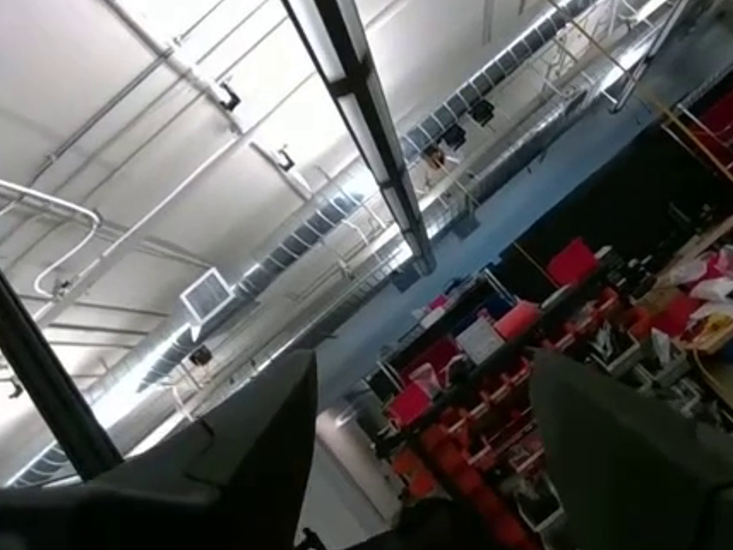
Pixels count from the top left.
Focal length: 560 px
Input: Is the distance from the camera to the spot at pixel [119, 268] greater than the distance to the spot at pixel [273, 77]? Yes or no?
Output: Yes
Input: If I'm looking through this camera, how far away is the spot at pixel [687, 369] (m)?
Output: From where the picture was taken, the spot at pixel [687, 369] is about 1.9 m away.
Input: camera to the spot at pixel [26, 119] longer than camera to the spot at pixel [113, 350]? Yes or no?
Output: No
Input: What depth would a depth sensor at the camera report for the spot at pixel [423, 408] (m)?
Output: Relative to the camera, the spot at pixel [423, 408] sits at a depth of 2.3 m.
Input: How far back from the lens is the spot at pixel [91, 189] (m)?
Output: Measured from the camera, the spot at pixel [91, 189] is 2.9 m away.
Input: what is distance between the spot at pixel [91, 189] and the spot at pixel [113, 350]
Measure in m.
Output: distance from the spot at pixel [91, 189] to the spot at pixel [113, 350] is roughly 1.8 m
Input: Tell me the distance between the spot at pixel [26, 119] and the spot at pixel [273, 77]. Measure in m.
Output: Taking depth into account, the spot at pixel [26, 119] and the spot at pixel [273, 77] are 1.2 m apart.
